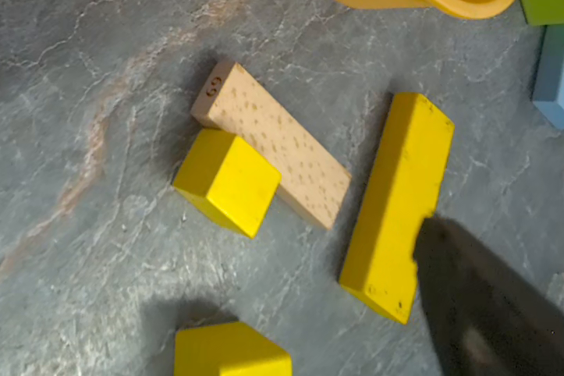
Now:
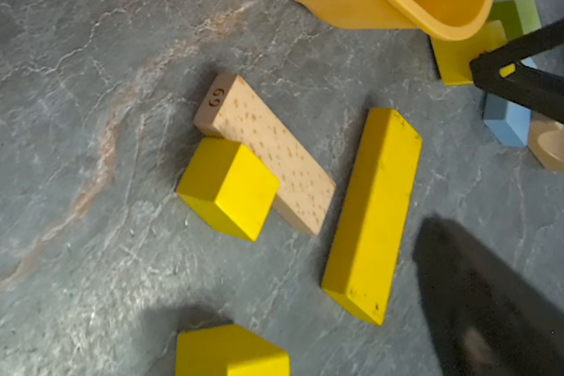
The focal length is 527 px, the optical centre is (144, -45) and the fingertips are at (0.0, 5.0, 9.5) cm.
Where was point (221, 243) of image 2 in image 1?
[224, 238]
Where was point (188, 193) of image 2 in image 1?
[184, 186]
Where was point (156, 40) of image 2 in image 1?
[147, 28]
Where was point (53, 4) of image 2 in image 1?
out of view
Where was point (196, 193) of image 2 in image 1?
[190, 187]
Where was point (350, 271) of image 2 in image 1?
[369, 267]
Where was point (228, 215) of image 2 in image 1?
[221, 210]
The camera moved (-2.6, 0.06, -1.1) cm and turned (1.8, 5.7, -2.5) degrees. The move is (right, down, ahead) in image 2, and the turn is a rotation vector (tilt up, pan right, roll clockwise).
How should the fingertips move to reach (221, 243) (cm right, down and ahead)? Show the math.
Same point in image 1: (224, 238)
Lens distortion: small
Without the rotation = (224, 238) rotated by (-1.8, -5.7, 2.5) degrees = (159, 259)
Disparity in x = 159 - 221 = -62 px
Pixels from centre = 159 - 144 = 15 px
Depth = (focal length × move right - pixels from centre × move ahead) / disparity = (527 × (-2.6) - 15 × (-1.1)) / (-62) = (-1370.2 - (-16.5)) / (-62) = -1353.7 / (-62) = 21.8 cm
Right of the camera ≈ 3.2 cm
Down from the camera ≈ 11.2 cm
From the fingertips = (right, down, depth) - fingertips = (3.2, 11.2, 21.8) - (0.0, 5.0, 9.5) = (3.2, 6.2, 12.3) cm
Is that point where the fingertips would close? no
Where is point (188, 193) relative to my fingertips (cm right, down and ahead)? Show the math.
Same point in image 1: (184, 186)
Lens distortion: small
Without the rotation = (184, 186) rotated by (-1.8, -5.7, 2.5) degrees = (121, 206)
Disparity in x = 121 - 188 = -67 px
Pixels from centre = 121 - 144 = -23 px
Depth = (focal length × move right - pixels from centre × move ahead) / disparity = (527 × (-2.6) - (-23) × (-1.1)) / (-67) = (-1370.2 - 25.3) / (-67) = -1395.5 / (-67) = 20.8 cm
Right of the camera ≈ 1.7 cm
Down from the camera ≈ 8.8 cm
From the fingertips = (right, down, depth) - fingertips = (1.7, 8.8, 20.8) - (0.0, 5.0, 9.5) = (1.7, 3.8, 11.3) cm
Is that point where the fingertips would close? no
